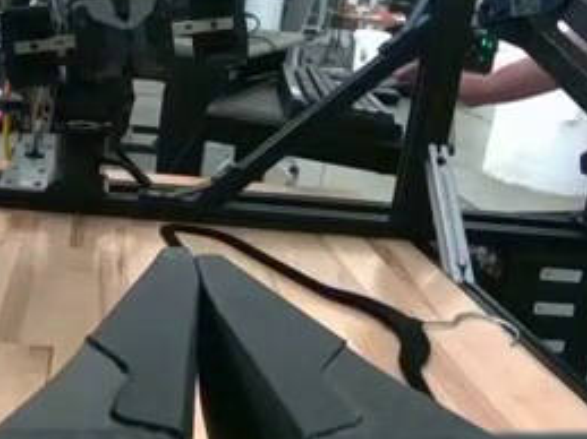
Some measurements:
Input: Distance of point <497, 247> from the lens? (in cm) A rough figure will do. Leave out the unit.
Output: 95
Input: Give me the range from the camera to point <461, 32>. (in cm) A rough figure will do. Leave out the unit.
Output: 82
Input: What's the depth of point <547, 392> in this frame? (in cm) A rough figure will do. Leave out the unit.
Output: 62
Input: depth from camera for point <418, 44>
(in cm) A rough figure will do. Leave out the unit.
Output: 83
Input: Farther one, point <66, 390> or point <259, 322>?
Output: point <259, 322>
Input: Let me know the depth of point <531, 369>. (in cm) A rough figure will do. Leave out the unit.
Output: 65
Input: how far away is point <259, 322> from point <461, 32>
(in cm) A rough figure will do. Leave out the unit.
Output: 78
